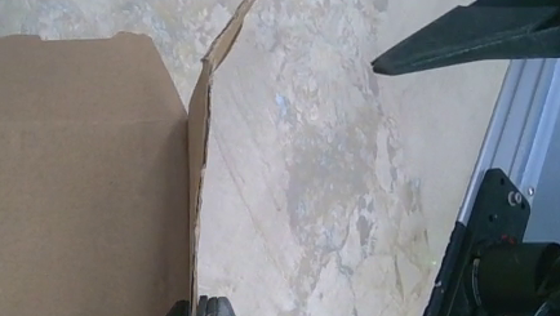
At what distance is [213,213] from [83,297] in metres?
0.181

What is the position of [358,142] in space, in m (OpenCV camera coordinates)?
(0.057, -0.011, 0.428)

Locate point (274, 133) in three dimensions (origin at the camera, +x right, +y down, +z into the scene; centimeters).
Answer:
(-0.5, -1.6, 37.6)

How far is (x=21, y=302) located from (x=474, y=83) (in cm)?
47.4

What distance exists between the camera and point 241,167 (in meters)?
0.355

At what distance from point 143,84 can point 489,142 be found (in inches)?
17.18

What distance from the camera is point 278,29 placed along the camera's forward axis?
1.281 feet

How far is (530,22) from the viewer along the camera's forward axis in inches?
9.14

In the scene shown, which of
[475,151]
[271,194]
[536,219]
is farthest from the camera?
[536,219]

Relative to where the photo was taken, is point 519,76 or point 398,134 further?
point 519,76

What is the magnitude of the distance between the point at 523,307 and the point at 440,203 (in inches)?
4.13

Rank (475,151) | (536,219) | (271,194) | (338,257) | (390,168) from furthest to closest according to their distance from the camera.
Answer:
(536,219), (475,151), (390,168), (338,257), (271,194)

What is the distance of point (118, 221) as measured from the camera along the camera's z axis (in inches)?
6.35

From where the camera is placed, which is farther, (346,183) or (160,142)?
(346,183)

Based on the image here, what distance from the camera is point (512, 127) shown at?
1.858 ft

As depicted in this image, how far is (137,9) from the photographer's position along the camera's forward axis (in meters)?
0.323

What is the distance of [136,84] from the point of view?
6.94 inches

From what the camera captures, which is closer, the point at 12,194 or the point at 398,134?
the point at 12,194

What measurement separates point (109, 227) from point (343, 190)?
269mm

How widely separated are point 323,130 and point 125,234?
0.851 feet

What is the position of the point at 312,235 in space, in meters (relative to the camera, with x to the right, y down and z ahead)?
(0.022, 0.054, 0.385)

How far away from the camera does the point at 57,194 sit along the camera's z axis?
161mm

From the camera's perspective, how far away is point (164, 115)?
0.170 meters
